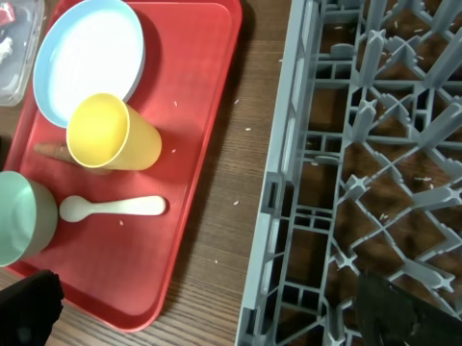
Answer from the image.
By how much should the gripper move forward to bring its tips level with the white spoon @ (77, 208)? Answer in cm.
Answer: 26.3 cm ahead.
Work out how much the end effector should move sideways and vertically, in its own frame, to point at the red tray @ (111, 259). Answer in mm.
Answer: Aligning the claw with the red tray @ (111, 259) in the gripper's own frame takes 115 mm to the left and 178 mm down.
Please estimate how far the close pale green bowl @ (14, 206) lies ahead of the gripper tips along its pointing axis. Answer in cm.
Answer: Close to 30.0 cm.
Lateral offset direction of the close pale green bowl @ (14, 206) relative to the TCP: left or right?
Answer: Left for the close pale green bowl @ (14, 206).
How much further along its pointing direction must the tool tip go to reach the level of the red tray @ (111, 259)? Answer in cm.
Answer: Approx. 22.4 cm.
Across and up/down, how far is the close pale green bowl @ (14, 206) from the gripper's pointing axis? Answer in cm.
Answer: Shift 26.8 cm to the left and 15.1 cm down.
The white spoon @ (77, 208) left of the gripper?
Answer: yes
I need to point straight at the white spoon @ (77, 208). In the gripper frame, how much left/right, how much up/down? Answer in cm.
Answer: To center the white spoon @ (77, 208) on the tool axis, the gripper moves 16.3 cm to the left and 13.2 cm down.
